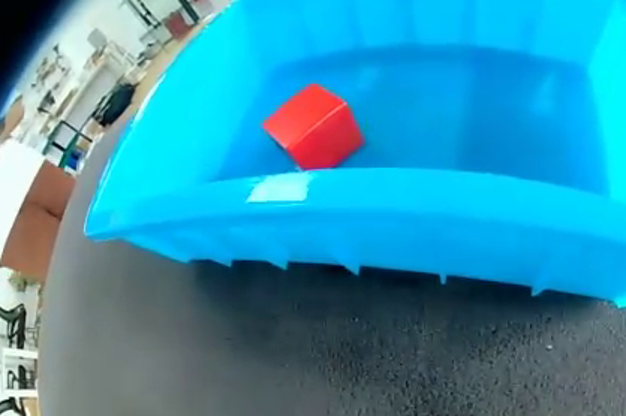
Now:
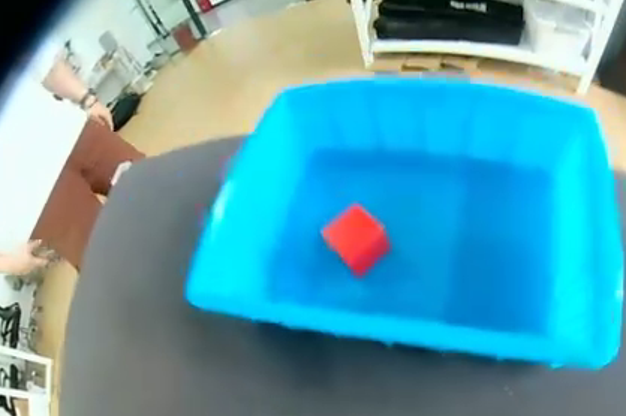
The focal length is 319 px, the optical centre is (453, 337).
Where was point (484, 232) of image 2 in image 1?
[499, 121]
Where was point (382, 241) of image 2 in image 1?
[348, 129]
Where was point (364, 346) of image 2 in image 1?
[320, 280]
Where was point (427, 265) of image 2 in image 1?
[416, 160]
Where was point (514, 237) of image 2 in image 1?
[542, 128]
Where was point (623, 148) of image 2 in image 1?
out of view
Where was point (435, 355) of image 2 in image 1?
[429, 288]
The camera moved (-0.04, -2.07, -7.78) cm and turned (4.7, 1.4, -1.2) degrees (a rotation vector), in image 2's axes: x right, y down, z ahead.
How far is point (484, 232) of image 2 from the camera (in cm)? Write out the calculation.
Same point in image 1: (499, 121)
Lens distortion: too large to triangulate
Depth ≈ 21.5 cm
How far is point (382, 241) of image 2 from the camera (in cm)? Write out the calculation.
Same point in image 1: (348, 129)
Lens distortion: too large to triangulate
Depth ≈ 19.0 cm
